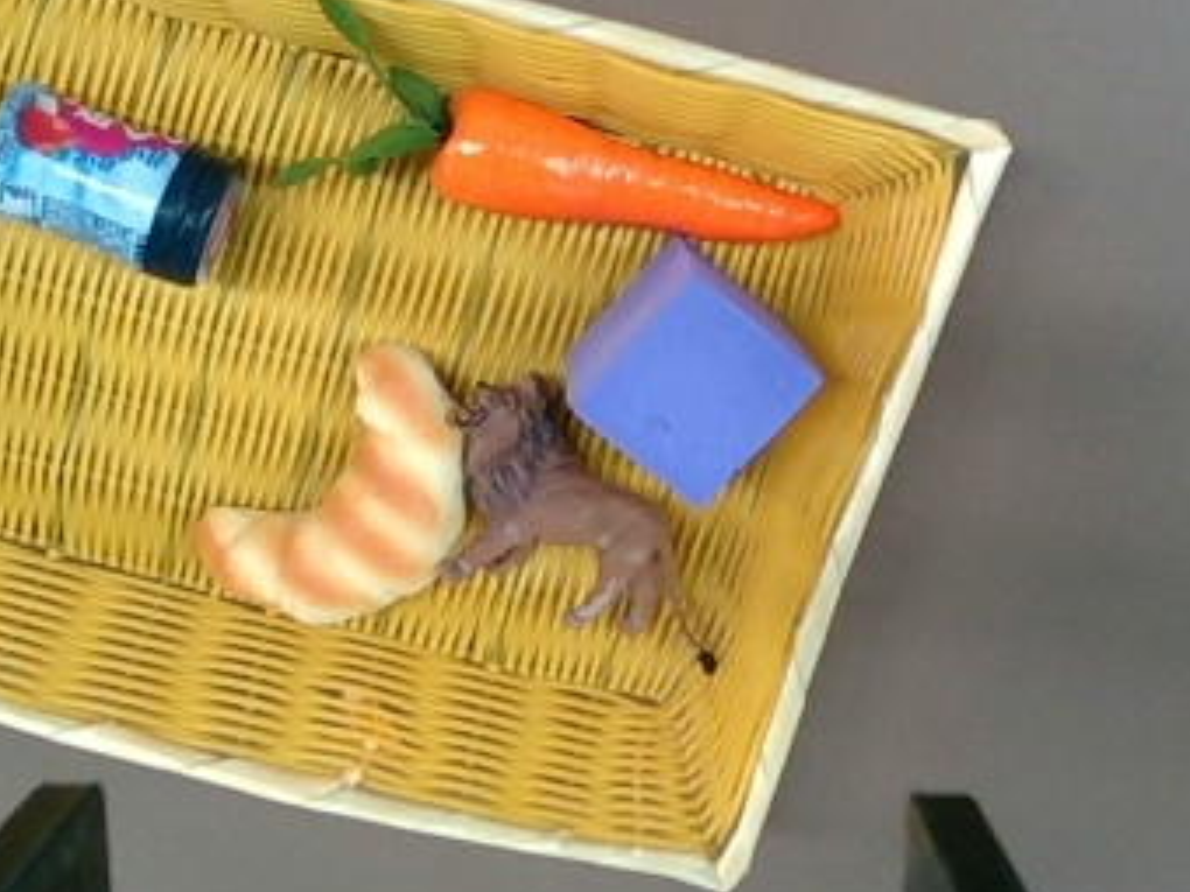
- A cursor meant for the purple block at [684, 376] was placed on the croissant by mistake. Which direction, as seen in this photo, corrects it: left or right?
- right
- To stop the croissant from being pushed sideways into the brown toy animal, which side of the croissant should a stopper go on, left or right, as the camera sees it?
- right
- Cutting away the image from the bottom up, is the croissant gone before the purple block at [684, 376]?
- yes
